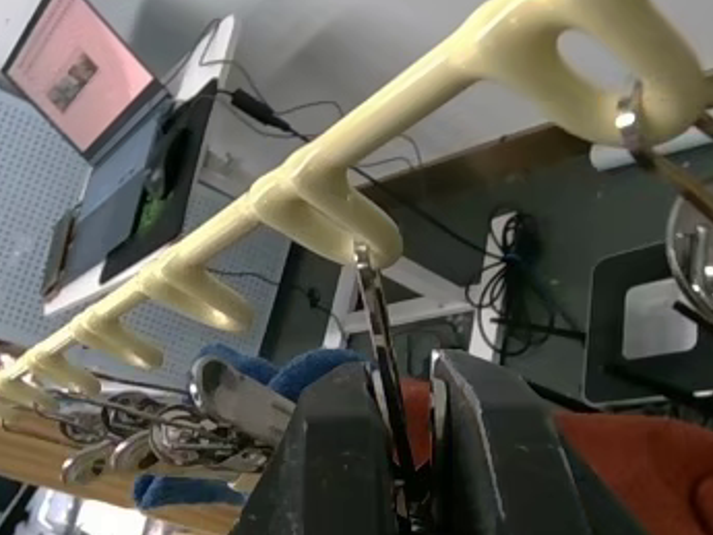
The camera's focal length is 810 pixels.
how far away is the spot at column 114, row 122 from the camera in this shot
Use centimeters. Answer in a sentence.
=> That's 133 cm.
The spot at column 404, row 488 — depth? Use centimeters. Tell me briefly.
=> Somewhere near 9 cm.
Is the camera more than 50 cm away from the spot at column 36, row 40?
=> Yes
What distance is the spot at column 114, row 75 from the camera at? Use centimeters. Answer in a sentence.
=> It's roughly 127 cm from the lens.
